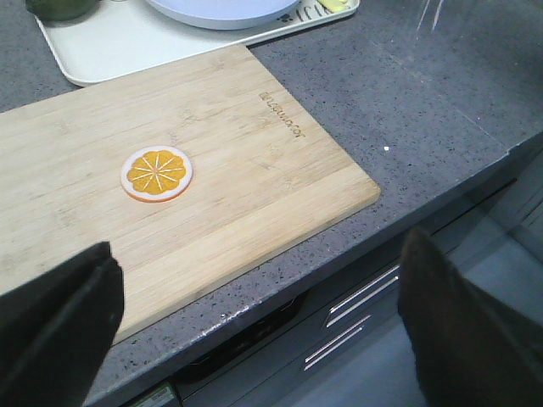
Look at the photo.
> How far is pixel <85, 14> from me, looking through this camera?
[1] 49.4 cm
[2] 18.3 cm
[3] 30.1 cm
1
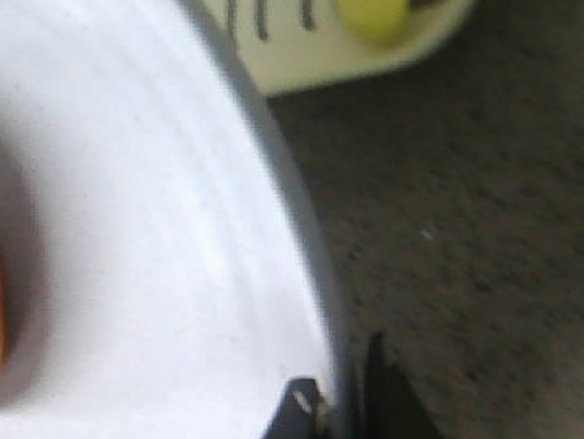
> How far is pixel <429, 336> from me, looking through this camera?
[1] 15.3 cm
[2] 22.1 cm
2
